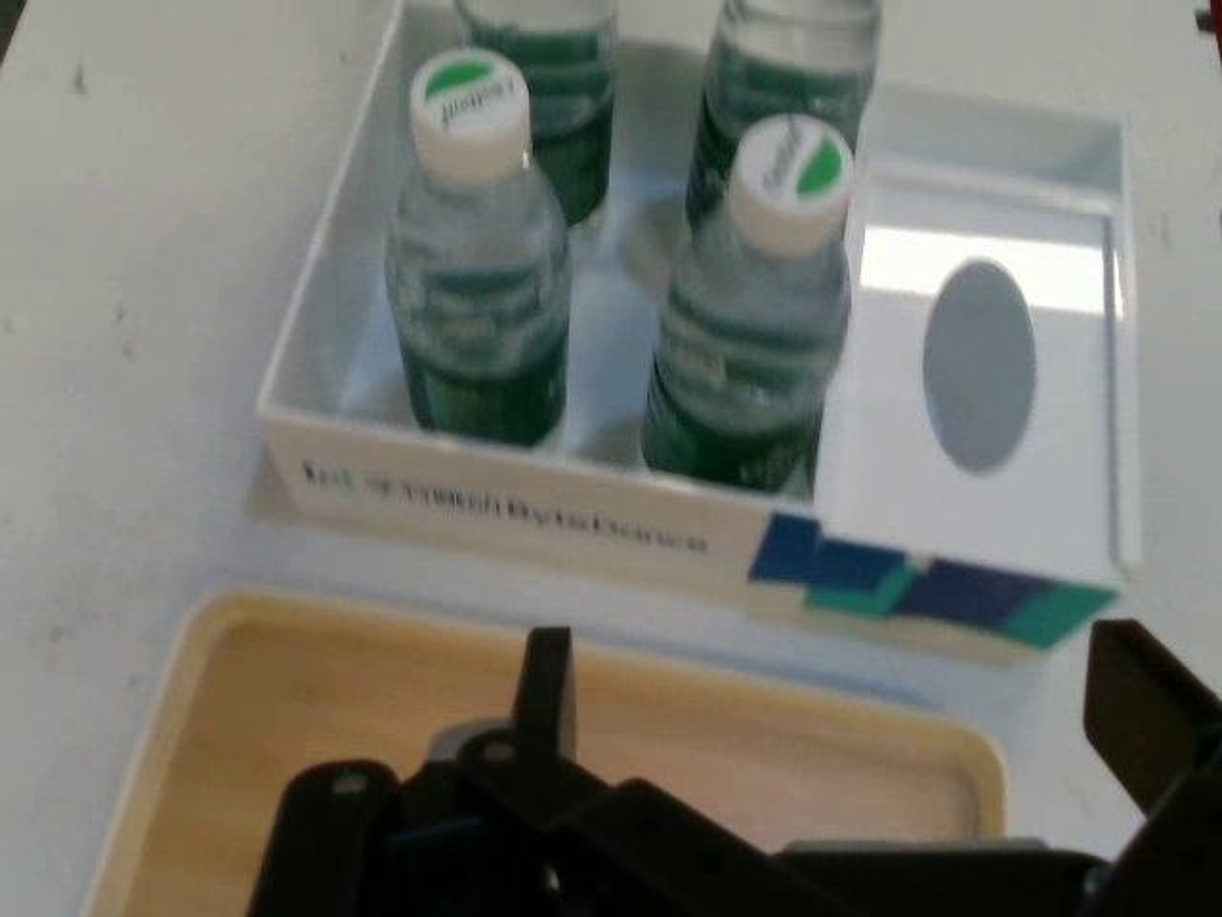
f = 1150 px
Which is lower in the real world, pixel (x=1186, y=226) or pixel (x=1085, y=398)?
pixel (x=1186, y=226)
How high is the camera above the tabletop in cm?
42.9
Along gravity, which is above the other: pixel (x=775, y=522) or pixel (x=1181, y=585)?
pixel (x=775, y=522)
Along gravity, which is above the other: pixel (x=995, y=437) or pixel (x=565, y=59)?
pixel (x=565, y=59)
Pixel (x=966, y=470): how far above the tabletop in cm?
6.8
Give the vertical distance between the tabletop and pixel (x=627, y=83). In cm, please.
5.3
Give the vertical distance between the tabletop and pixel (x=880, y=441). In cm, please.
7.0
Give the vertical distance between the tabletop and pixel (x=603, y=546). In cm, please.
2.2
